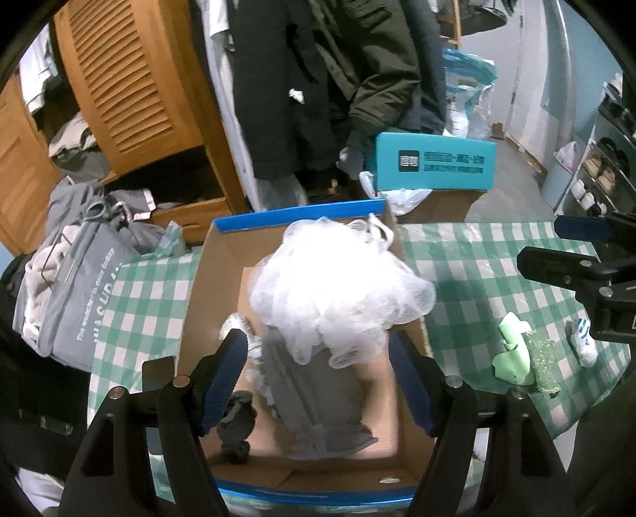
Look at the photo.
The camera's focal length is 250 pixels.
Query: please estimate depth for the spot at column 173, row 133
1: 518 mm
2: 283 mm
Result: 1: 518 mm
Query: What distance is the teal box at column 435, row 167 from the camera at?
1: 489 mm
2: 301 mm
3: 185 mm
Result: 1: 489 mm
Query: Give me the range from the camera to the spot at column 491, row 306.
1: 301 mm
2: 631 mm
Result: 1: 301 mm
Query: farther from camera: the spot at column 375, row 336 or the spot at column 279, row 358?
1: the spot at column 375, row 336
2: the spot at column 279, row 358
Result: 2: the spot at column 279, row 358
